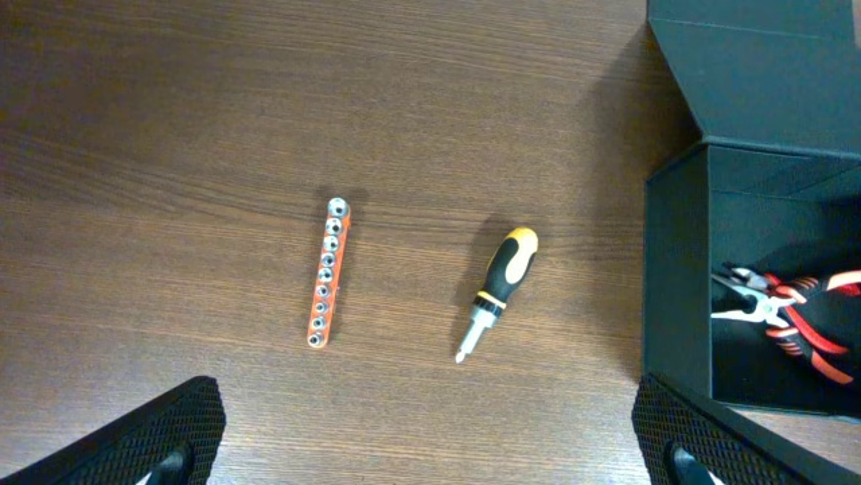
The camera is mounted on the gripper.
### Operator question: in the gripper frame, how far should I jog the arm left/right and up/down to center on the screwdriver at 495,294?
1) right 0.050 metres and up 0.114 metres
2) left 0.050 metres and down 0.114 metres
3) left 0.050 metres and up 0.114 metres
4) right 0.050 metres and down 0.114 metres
4

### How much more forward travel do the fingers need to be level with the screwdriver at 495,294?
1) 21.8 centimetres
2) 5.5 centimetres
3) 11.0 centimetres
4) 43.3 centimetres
1

